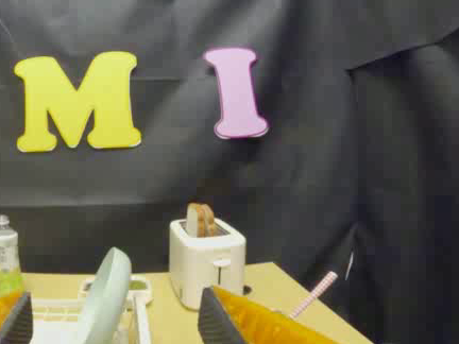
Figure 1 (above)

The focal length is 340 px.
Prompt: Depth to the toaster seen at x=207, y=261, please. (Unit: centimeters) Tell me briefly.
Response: The camera is 61.1 cm from the toaster seen at x=207, y=261.

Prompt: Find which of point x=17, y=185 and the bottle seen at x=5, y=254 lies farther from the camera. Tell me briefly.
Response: It would be point x=17, y=185.

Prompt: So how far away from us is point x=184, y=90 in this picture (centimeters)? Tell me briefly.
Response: 92.2 cm.

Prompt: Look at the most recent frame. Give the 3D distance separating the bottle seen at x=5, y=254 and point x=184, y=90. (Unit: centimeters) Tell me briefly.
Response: roughly 66.3 cm

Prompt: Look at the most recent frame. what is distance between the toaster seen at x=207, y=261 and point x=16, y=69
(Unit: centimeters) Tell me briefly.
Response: Close to 75.7 cm.

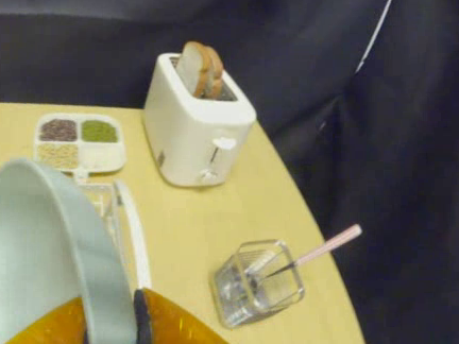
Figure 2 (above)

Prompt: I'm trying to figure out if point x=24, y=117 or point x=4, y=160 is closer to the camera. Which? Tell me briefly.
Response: It's point x=4, y=160.

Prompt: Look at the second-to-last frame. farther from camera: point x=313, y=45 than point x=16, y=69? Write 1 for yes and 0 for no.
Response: 1

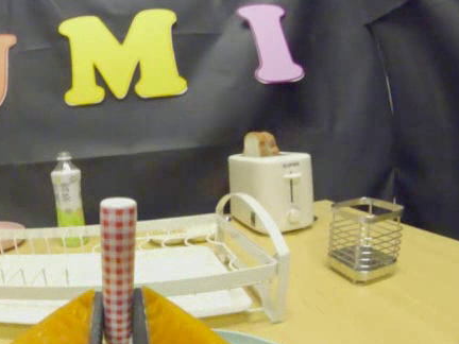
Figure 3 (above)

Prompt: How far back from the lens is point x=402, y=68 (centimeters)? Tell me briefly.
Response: Maybe 97.7 cm.

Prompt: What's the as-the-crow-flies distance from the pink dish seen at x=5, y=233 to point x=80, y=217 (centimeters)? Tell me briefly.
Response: About 17.7 cm apart.

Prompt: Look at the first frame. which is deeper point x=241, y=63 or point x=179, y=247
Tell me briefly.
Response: Point x=241, y=63 is deeper.

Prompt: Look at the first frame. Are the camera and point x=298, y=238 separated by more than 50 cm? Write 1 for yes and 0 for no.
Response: 1

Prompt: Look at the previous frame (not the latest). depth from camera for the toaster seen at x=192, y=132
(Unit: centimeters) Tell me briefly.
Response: About 50.0 cm.

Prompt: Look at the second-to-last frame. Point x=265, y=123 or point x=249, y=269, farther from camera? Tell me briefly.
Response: Point x=265, y=123 is more distant.

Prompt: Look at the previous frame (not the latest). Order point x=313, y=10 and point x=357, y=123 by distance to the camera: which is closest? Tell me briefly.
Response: Looks like point x=313, y=10.

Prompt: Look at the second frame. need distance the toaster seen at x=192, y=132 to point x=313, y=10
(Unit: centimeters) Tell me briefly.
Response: It comes to 56.3 cm.

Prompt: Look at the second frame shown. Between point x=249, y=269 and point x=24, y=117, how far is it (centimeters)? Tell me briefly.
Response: They're about 53.6 cm apart.

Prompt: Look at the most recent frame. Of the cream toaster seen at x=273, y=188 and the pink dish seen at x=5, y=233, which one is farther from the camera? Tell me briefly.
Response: Farther: the cream toaster

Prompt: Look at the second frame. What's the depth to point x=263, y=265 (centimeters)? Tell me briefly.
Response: Looks like 43.0 cm.

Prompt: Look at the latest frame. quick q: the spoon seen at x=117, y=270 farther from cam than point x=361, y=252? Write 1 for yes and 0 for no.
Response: 0

